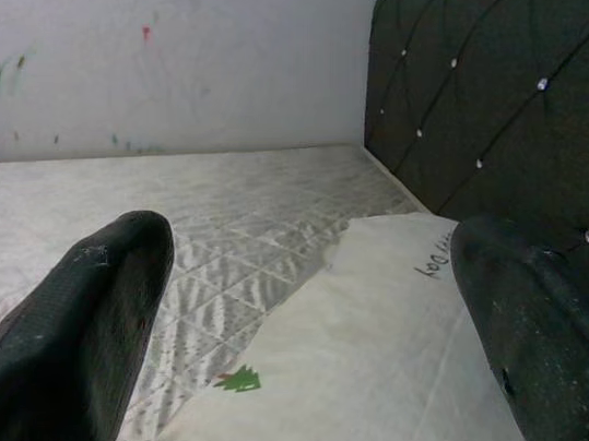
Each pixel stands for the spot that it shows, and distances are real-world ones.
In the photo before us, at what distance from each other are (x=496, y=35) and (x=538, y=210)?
0.311 m

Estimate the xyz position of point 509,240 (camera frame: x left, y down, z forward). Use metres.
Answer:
(-0.039, 0.004, 0.082)

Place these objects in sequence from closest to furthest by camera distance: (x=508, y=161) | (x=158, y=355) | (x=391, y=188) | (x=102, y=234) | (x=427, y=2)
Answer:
(x=102, y=234) < (x=158, y=355) < (x=508, y=161) < (x=427, y=2) < (x=391, y=188)

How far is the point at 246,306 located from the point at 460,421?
429mm

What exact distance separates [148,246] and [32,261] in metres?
0.915

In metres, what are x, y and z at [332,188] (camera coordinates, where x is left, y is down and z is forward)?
(-0.100, -0.086, 1.179)

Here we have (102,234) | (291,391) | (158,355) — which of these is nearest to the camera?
(102,234)

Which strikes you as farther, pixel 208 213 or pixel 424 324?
pixel 208 213

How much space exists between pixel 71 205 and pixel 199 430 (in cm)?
85.2

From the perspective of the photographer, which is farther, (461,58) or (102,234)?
(461,58)

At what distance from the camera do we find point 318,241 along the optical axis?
0.934m

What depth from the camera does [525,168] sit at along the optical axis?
715 mm

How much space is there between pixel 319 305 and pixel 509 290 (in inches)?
17.61

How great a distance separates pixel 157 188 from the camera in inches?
46.41

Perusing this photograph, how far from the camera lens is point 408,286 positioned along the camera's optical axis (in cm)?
52.2

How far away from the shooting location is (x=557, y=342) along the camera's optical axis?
0.217 feet

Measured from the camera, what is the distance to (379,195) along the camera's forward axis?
1.136 meters

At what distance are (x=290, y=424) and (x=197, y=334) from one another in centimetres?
32.7

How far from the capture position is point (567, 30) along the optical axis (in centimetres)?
61.0

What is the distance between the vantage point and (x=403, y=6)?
1.114m

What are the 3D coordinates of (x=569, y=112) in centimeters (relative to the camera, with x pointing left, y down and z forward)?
(-38.1, -14.9, 61.8)

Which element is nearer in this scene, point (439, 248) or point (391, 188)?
point (439, 248)

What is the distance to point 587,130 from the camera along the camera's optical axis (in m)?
0.592
